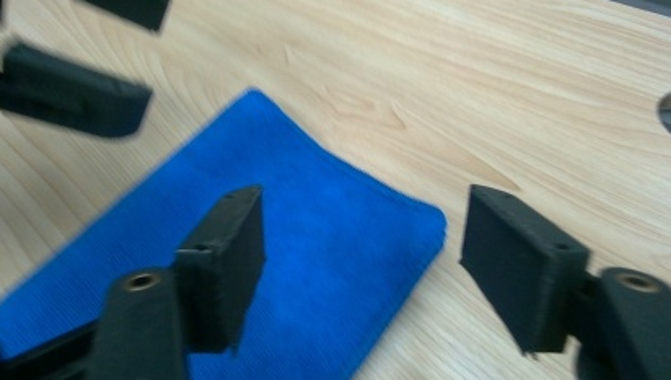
How far do you reckon the spot at pixel (x=259, y=310) is from the spot at pixel (x=445, y=101) in cm? Leave out the unit.
Answer:
16.2
Please report the distance between the lens and the spot at pixel (x=445, y=101). Measure in cm. Leave out the unit.
Answer:
22.1
how much further back is the spot at pixel (x=565, y=18) compared to the spot at pixel (x=297, y=281)
Measure in cm. Leave out the unit.
Answer:
8.5
For this image, determine the depth of the spot at pixel (x=259, y=310). Measure in cm. Leave out the unit.
Answer:
16.1
The spot at pixel (x=82, y=128) is it farther from camera than the spot at pixel (x=290, y=318)?
Answer:
No.
